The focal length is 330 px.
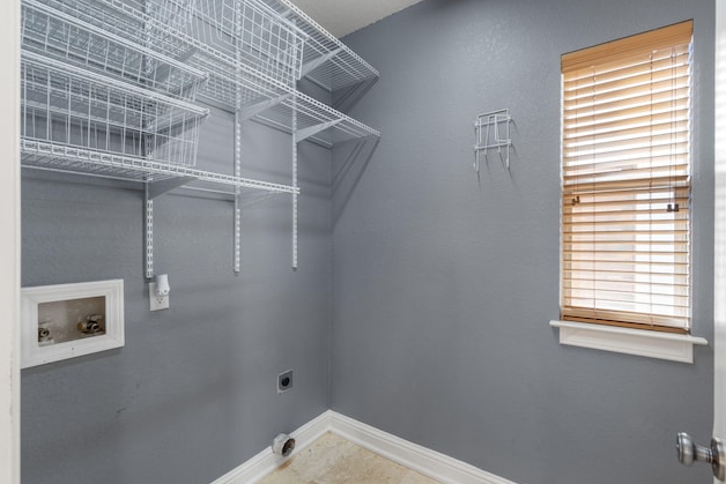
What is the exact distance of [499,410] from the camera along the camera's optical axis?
1.58 meters

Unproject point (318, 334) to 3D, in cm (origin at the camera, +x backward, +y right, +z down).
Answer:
(-212, -28, 59)

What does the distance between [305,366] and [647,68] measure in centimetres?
217

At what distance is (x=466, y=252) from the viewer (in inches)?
65.9

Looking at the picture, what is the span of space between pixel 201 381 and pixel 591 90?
2.12 metres

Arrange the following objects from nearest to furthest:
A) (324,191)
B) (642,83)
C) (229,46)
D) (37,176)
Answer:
(37,176) → (642,83) → (229,46) → (324,191)

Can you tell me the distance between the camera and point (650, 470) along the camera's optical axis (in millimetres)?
1257

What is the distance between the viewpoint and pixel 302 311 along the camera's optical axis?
200 cm

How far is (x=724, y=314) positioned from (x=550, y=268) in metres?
0.80

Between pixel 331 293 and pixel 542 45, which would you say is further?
pixel 331 293

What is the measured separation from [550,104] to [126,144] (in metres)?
1.74

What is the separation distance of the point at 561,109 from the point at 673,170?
0.47 m

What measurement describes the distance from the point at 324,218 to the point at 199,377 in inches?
44.0

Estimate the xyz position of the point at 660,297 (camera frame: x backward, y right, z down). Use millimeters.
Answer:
(-1261, 1136, 212)

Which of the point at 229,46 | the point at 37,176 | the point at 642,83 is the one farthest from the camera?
the point at 229,46

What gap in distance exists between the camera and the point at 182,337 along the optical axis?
1427 mm

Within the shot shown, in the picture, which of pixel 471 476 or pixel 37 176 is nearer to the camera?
pixel 37 176

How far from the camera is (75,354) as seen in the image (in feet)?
3.69

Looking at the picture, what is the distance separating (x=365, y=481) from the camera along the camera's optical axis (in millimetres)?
1719

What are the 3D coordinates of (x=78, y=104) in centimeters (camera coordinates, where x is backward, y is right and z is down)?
(-112, -96, -46)

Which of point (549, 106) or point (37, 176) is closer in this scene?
point (37, 176)

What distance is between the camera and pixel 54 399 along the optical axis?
109 cm

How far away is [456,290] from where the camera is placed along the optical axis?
171cm
